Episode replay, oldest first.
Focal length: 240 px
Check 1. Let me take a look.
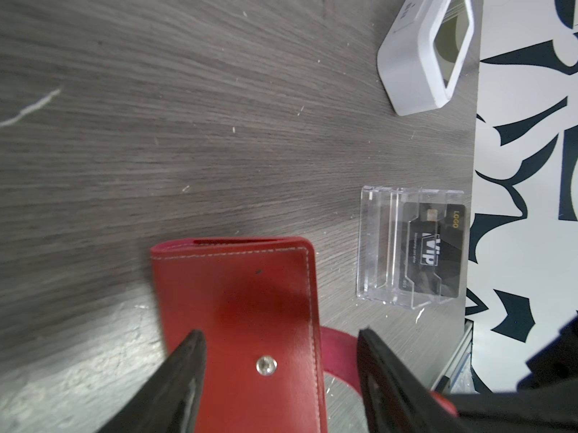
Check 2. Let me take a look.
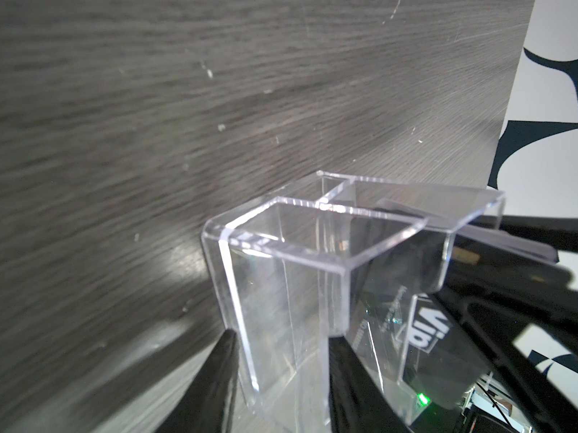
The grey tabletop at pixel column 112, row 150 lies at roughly 0.056 m from the camera.
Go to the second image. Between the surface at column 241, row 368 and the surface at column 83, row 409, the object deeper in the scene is the surface at column 241, row 368.
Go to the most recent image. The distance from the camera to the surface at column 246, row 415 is 0.124 m.
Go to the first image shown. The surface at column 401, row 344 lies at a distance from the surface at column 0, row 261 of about 0.384 m.
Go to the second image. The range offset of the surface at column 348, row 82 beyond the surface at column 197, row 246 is 0.029 m.
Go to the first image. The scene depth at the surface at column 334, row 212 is 0.210 m.
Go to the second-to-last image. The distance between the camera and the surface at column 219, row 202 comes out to 0.132 m.
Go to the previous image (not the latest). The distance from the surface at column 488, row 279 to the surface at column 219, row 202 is 0.711 m.
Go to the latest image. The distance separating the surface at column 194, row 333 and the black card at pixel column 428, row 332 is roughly 0.090 m.
